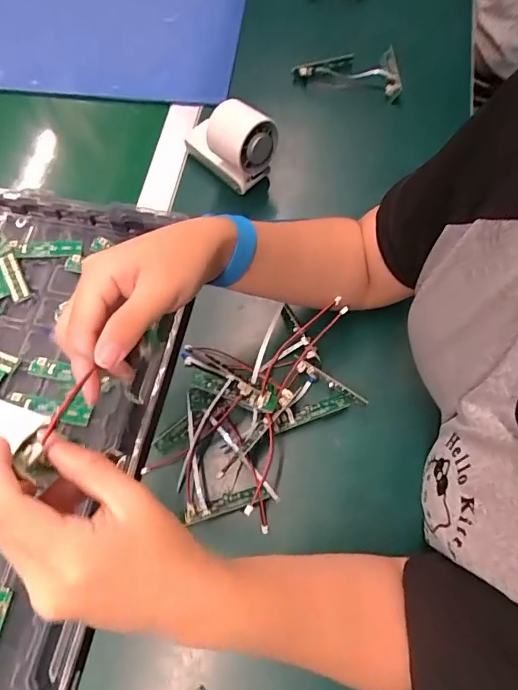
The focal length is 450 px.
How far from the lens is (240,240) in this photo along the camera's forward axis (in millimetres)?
313

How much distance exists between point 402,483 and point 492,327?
0.535ft

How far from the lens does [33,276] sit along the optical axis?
0.479m

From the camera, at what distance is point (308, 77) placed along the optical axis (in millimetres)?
597

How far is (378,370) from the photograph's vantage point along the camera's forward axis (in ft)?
1.435

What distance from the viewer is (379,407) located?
0.427 metres

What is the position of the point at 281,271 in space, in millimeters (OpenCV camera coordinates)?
(18, -59, 363)

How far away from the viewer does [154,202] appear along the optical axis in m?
0.579

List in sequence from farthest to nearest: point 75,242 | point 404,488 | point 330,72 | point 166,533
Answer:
point 330,72 → point 75,242 → point 404,488 → point 166,533

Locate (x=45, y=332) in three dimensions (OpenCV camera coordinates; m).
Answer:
(-0.217, -0.013, 0.456)

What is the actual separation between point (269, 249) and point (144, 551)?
0.229 m

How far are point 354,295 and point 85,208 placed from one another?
0.296 meters

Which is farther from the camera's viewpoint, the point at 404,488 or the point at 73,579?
the point at 404,488

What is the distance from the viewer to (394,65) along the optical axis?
0.583 meters

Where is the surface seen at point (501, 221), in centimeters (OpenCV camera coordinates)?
(15.2, -7.7, 28.2)

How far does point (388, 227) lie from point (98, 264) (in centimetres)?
23.5

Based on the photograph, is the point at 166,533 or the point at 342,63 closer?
the point at 166,533

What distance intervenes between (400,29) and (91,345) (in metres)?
0.629

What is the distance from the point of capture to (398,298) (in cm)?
42.8

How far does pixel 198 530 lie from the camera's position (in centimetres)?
39.5

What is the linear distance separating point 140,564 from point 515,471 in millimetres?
217

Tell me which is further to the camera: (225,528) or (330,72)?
(330,72)

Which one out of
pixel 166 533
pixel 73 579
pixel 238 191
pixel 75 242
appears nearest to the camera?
pixel 73 579
